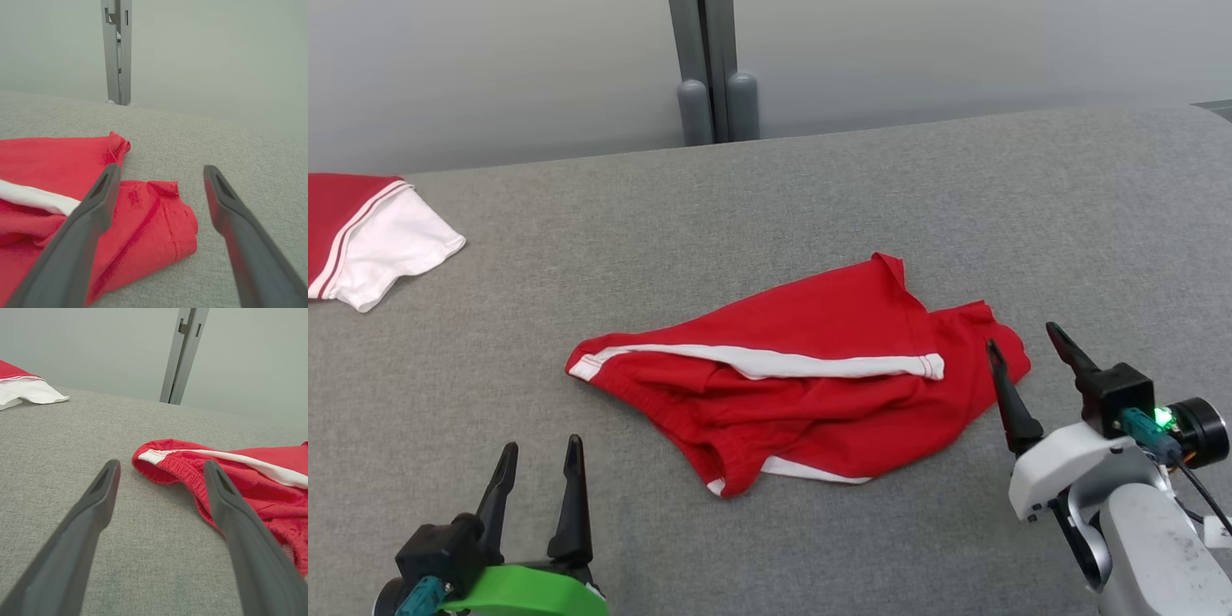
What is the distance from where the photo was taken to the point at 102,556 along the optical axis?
0.534 ft

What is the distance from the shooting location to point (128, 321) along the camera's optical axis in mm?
560

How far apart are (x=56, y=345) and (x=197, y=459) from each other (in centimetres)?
59.5

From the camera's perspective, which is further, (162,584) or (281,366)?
(281,366)

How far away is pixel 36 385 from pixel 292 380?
80.0cm

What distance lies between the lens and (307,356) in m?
0.668

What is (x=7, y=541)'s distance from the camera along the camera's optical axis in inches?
6.18

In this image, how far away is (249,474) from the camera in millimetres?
196

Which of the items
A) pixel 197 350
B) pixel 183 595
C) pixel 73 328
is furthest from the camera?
pixel 197 350

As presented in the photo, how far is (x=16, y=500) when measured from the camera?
182 millimetres

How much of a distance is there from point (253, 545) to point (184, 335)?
0.674 m

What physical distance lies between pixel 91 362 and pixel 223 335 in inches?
15.89

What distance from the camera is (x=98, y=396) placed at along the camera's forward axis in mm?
386

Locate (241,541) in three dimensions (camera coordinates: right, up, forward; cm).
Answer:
(2.9, -2.6, 6.8)

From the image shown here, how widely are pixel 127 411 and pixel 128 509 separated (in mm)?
197

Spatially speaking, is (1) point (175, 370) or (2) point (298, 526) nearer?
(2) point (298, 526)

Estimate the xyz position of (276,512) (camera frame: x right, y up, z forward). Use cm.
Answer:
(11.1, -4.5, 18.7)

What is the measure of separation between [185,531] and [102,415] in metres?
0.213

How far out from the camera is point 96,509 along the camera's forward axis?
78mm

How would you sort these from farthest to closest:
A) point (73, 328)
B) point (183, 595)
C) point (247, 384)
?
point (247, 384) → point (73, 328) → point (183, 595)

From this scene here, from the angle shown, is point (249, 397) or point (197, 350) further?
point (249, 397)

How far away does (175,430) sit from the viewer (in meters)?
0.322

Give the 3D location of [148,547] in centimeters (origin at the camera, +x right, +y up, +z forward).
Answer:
(-0.4, -7.1, 17.5)
